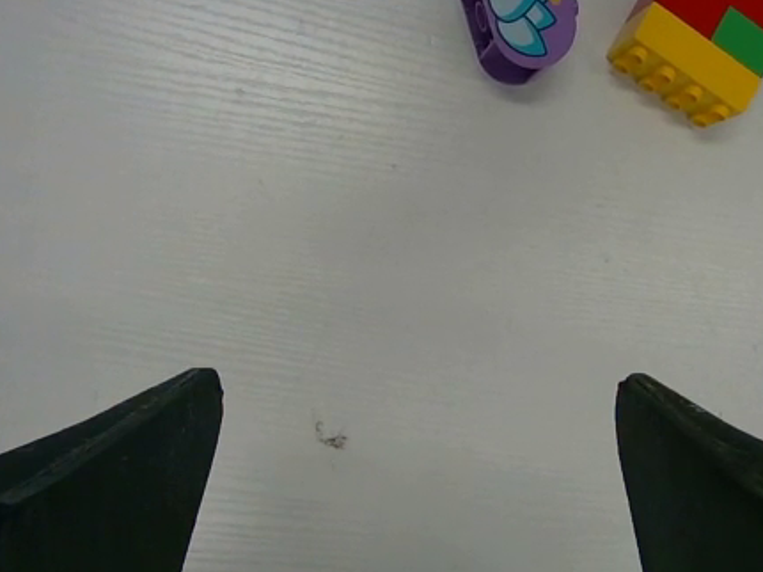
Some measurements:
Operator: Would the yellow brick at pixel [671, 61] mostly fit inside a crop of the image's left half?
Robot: no
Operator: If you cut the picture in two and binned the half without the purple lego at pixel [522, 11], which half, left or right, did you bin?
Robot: left
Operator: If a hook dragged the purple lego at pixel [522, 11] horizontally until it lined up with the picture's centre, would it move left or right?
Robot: left
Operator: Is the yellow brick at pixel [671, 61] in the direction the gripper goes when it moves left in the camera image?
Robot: no
